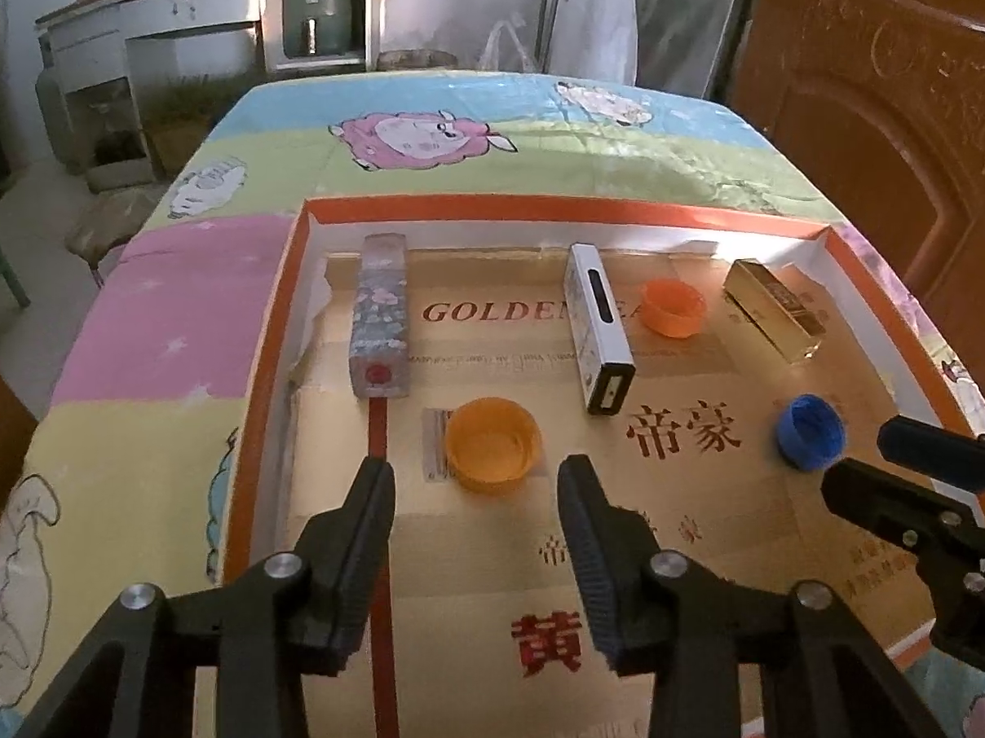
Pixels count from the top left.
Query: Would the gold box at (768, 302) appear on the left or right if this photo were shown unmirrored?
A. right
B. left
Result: A.
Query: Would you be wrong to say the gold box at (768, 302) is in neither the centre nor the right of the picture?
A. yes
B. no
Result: A.
